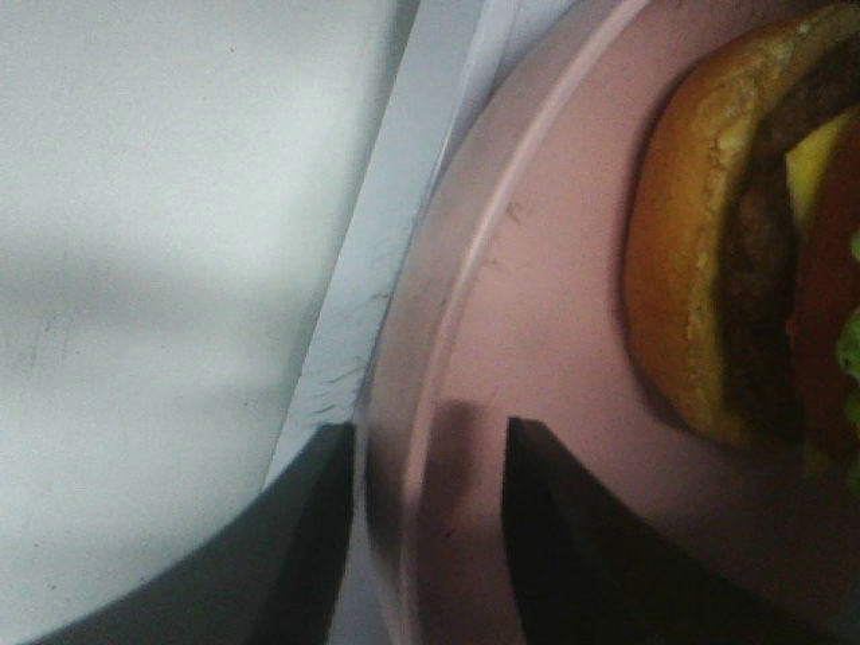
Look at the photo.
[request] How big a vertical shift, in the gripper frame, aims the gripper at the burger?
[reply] Up: 0.030 metres.
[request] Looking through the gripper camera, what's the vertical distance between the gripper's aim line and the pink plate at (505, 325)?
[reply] Up: 0.014 metres.
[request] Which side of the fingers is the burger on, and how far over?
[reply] Right: 0.067 metres.
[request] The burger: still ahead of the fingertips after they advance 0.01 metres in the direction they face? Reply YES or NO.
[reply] YES.
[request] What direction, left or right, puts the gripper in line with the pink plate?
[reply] Right.
